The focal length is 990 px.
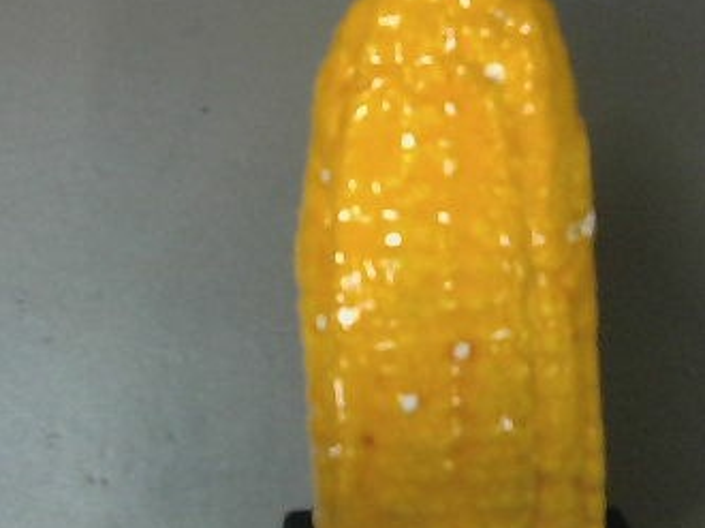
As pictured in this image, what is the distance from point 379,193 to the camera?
0.130 meters

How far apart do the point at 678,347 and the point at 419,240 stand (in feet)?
0.243

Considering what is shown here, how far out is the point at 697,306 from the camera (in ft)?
0.584

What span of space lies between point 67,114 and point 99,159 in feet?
0.034

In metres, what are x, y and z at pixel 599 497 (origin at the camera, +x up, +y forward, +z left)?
(-0.032, 0.136, -0.034)

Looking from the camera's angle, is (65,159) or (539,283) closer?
(539,283)

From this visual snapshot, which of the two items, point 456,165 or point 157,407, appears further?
point 157,407

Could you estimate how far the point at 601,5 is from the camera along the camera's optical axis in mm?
171

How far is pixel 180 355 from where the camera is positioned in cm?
19.3

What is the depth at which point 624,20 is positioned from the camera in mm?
171

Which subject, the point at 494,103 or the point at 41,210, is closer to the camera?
the point at 494,103

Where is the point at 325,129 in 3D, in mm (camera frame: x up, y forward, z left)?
(19, 137, 4)

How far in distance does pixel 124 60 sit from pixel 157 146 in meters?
0.017

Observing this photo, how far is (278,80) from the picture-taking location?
0.181 meters

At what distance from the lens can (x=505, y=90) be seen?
13.0 cm

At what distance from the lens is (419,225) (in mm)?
129

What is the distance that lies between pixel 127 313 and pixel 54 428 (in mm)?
28

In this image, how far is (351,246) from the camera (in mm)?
132

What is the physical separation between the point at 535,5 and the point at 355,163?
3.3 cm

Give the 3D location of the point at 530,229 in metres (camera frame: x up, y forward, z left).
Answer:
(0.005, 0.129, -0.024)

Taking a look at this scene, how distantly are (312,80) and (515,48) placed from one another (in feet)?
0.192
